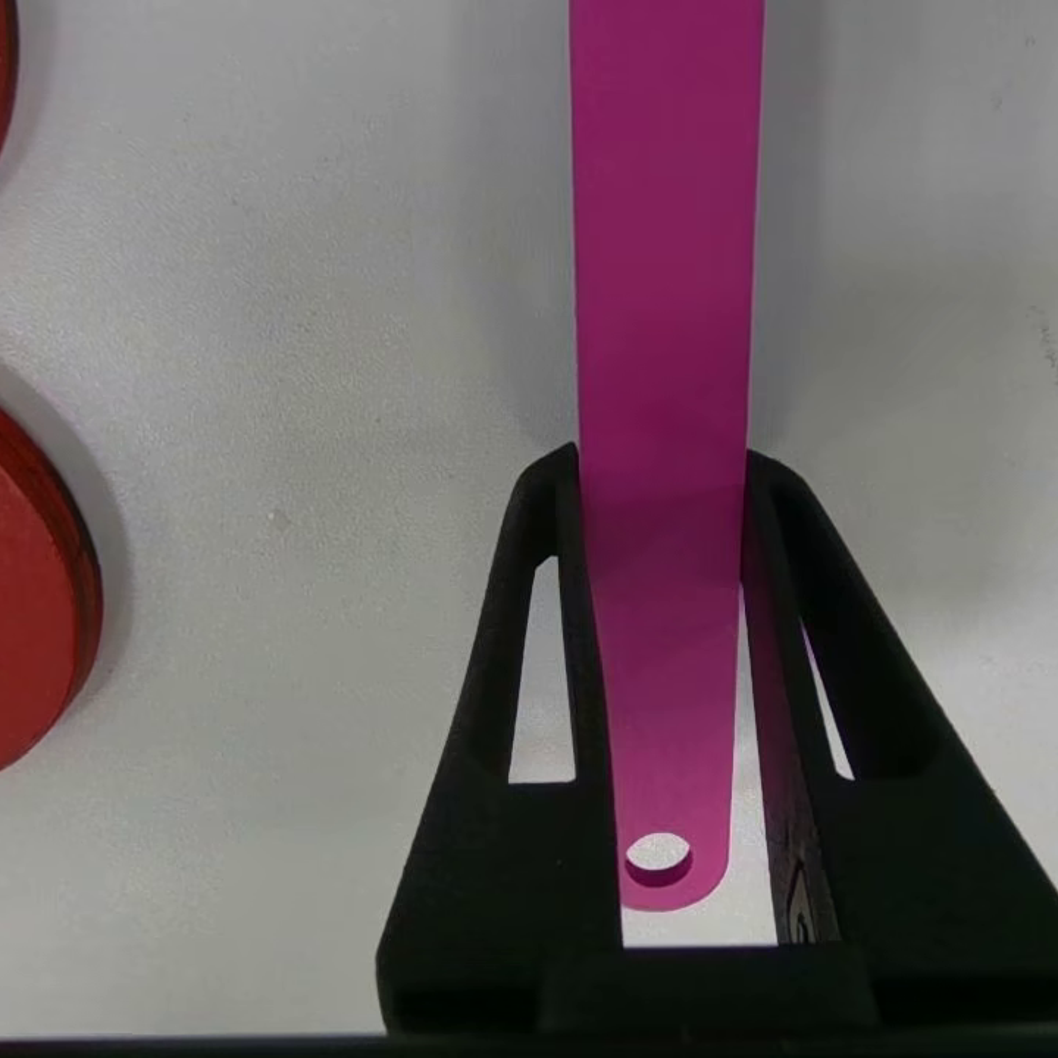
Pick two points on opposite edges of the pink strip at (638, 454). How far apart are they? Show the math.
True size ≈ 1.8 cm
Edge pixels: (581, 454), (744, 454)
Size in pixels = 744 - 581 = 163 px
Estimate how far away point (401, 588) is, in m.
0.137
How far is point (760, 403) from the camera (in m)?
0.125
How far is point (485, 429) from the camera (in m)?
0.127
